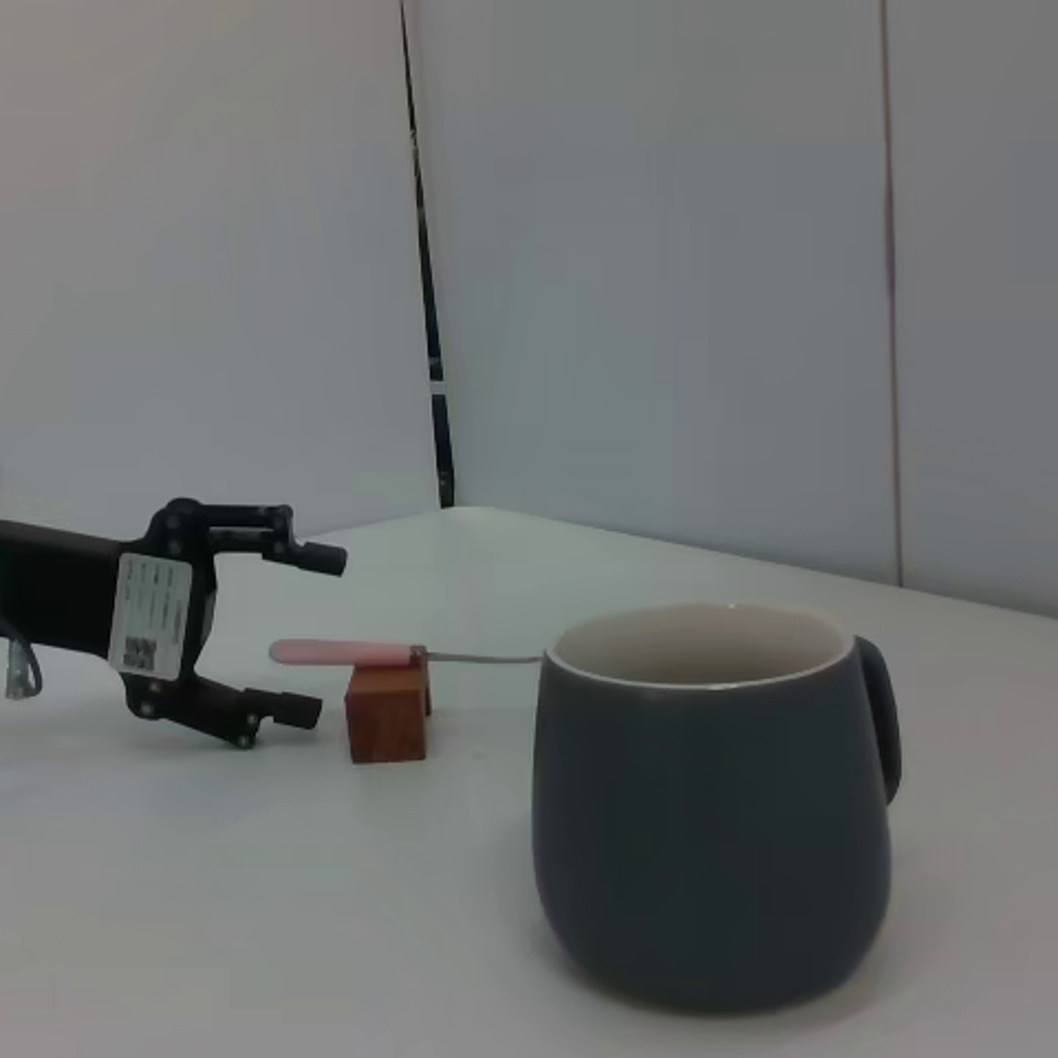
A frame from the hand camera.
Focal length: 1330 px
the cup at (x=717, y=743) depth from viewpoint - 318 millimeters
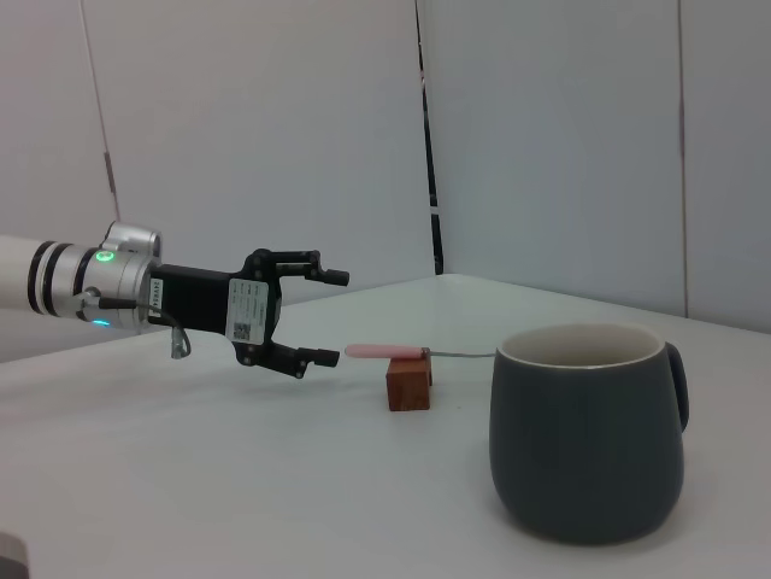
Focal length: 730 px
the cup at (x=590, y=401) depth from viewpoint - 322 millimeters
